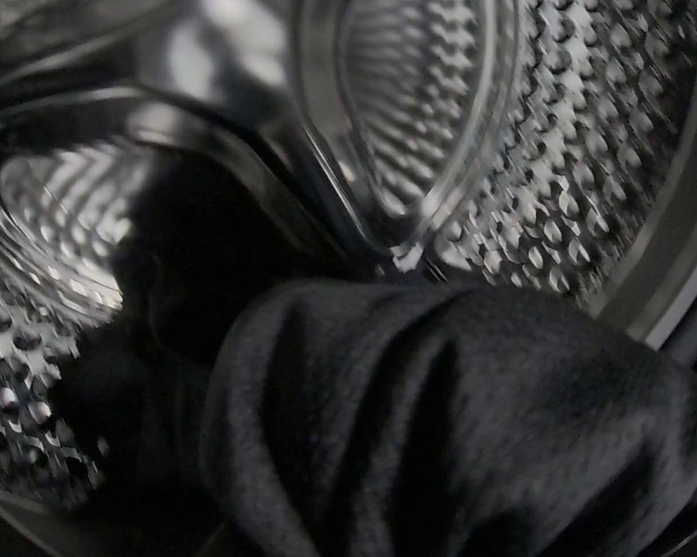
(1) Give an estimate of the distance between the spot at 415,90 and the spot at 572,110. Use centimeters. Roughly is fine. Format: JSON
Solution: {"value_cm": 14}
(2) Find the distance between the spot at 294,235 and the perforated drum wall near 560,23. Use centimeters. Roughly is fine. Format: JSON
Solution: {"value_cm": 30}
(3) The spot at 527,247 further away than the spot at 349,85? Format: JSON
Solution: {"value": true}
